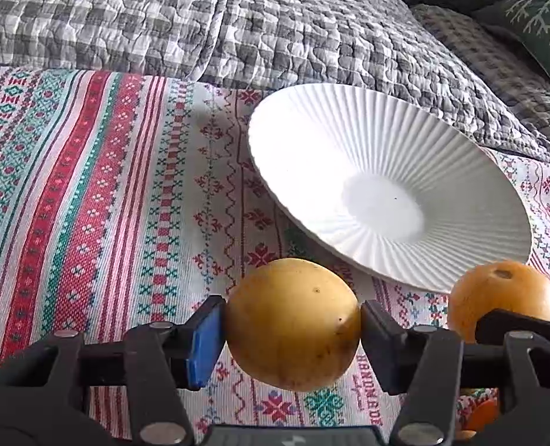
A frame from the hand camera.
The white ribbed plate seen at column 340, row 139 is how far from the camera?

About 0.328 m.

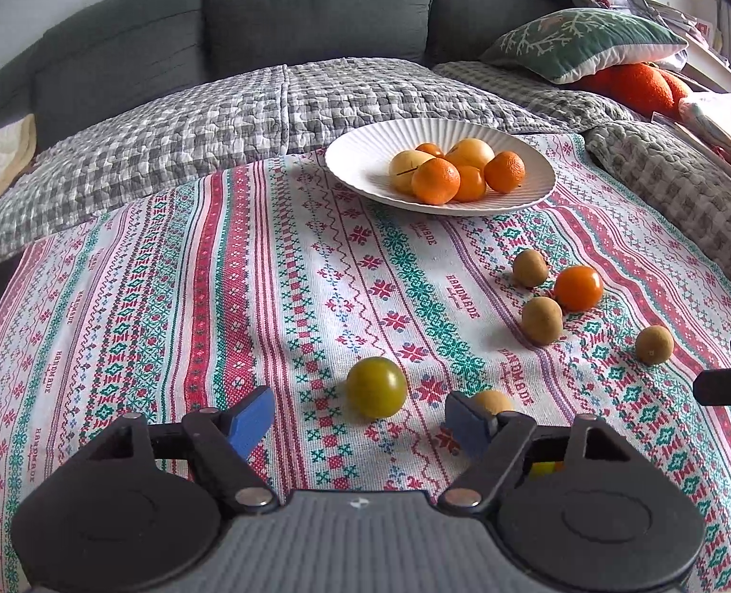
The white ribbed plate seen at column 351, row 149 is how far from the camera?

About 0.326 m.

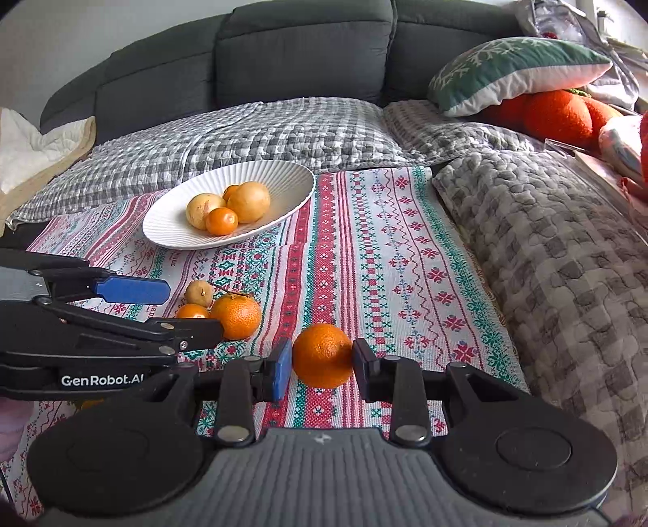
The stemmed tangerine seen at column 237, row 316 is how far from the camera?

About 0.205 m.

